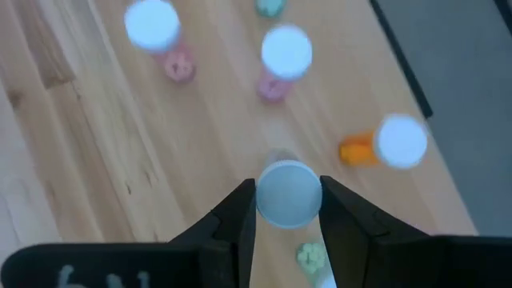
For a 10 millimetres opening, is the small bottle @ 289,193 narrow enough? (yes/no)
No.
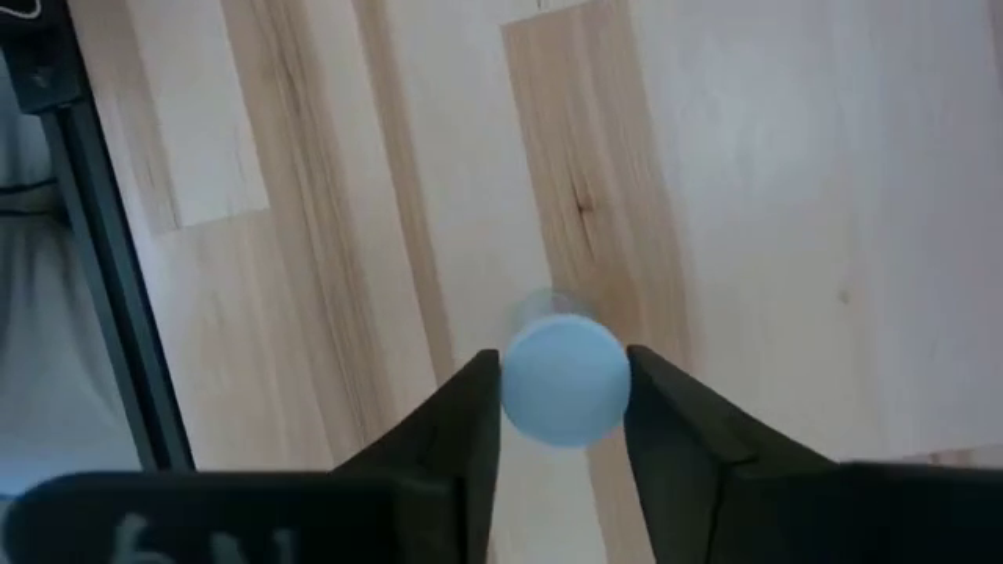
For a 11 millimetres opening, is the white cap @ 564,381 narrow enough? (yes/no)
No.
